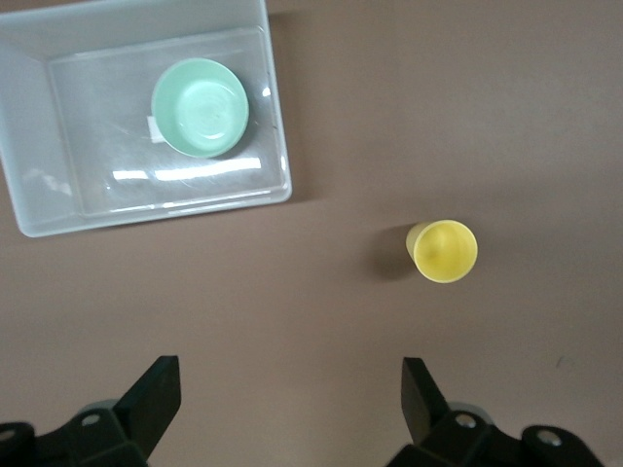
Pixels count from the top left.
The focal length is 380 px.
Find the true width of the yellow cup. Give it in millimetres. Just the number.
81
